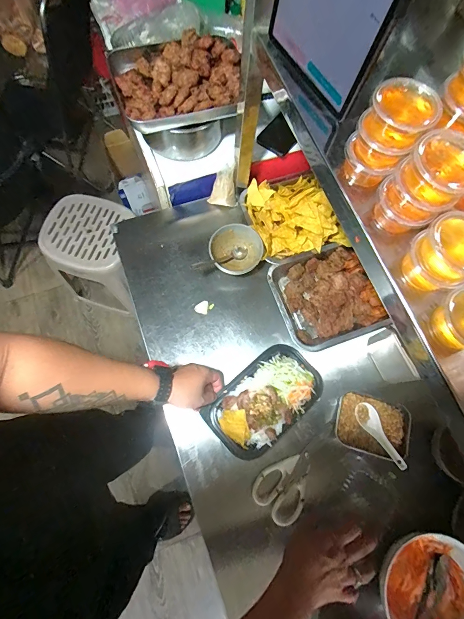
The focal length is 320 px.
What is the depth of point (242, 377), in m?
0.585
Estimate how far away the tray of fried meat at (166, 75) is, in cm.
62.7
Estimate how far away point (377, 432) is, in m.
0.593
